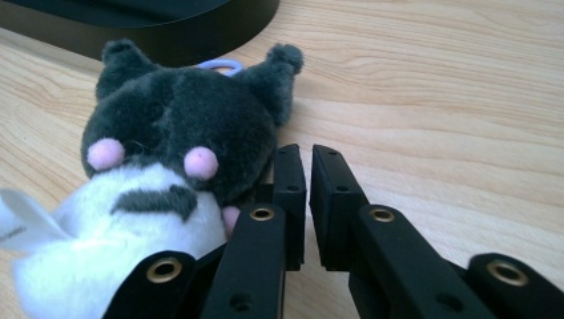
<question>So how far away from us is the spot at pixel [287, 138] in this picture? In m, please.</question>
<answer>0.145 m</answer>
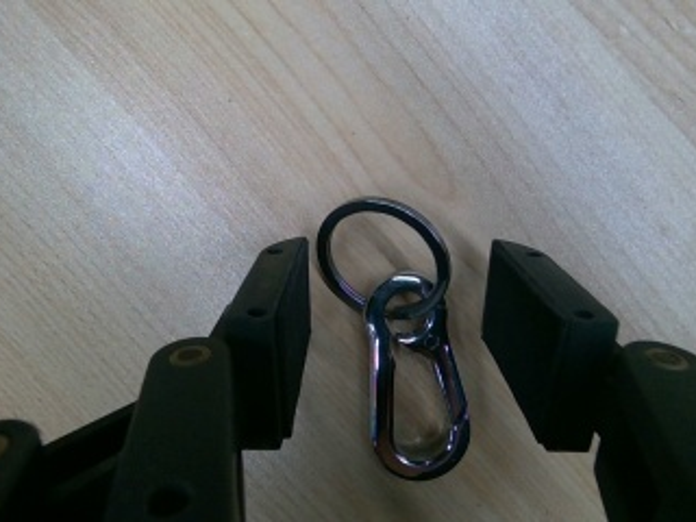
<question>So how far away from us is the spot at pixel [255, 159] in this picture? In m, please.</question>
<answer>0.111 m</answer>
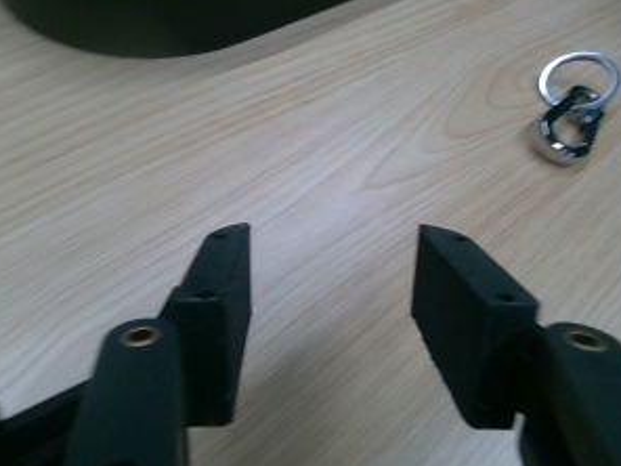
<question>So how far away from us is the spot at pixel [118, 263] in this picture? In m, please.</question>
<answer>0.136 m</answer>
